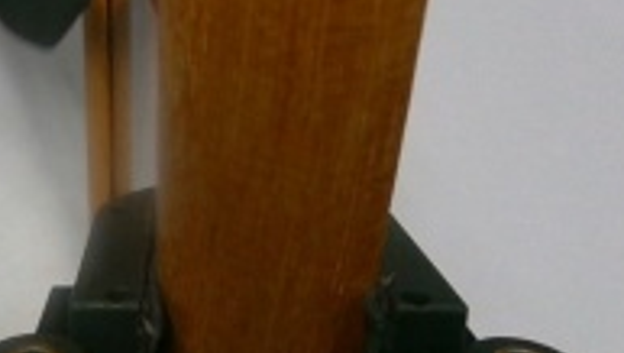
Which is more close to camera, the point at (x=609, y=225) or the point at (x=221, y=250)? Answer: the point at (x=221, y=250)
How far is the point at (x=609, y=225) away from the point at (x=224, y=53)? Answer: 24 cm
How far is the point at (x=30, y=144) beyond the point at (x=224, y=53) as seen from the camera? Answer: 17 cm
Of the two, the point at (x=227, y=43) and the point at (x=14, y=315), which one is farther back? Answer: the point at (x=14, y=315)
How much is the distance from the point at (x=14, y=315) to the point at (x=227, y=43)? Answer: 16 cm
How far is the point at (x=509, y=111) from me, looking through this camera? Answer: 30 cm
